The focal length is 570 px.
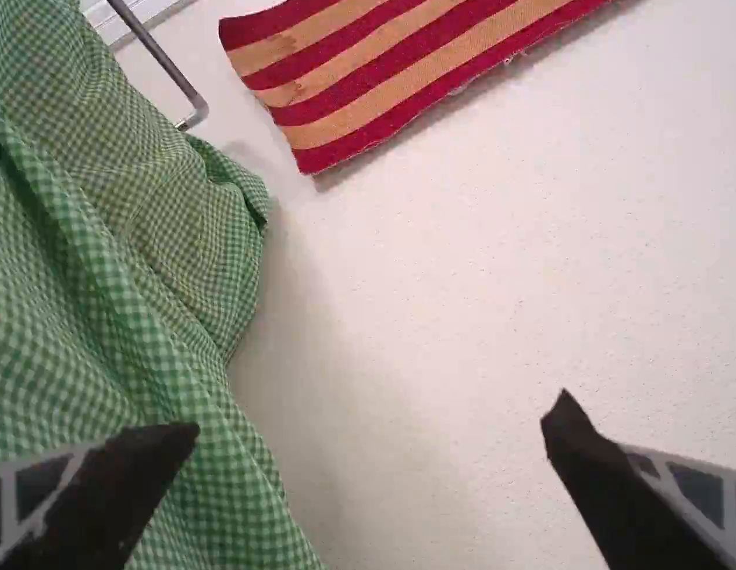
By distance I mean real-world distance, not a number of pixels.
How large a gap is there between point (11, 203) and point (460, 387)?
328 millimetres

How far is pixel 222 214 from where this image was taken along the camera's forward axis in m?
0.505

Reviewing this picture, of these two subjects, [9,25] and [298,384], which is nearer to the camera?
[9,25]

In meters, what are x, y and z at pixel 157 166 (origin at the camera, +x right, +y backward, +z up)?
(-0.164, -0.431, 0.093)

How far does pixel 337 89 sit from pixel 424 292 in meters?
0.317

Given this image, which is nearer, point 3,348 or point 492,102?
point 3,348

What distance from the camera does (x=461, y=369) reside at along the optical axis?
17.71 inches

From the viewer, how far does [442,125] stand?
0.598 m

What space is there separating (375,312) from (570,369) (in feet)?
0.566

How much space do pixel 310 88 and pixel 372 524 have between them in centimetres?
51.7

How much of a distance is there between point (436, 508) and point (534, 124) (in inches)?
14.94

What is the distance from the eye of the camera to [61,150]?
1.181ft

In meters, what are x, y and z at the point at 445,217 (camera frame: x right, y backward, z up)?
(0.073, -0.533, 0.065)

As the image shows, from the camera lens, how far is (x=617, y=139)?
1.697ft

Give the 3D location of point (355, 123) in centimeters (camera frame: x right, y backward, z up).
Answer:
(-1.4, -63.3, 18.4)

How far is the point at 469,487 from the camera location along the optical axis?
0.400 m

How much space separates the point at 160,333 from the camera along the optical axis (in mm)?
280

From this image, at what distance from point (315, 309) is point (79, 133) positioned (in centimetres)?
24.7

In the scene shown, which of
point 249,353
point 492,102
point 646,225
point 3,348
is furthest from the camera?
point 492,102

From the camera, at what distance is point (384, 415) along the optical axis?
449 mm

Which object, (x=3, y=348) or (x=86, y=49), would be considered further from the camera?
(x=86, y=49)

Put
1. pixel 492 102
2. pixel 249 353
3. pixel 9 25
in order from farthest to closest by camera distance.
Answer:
pixel 492 102
pixel 249 353
pixel 9 25

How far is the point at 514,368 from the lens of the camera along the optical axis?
43.6 cm
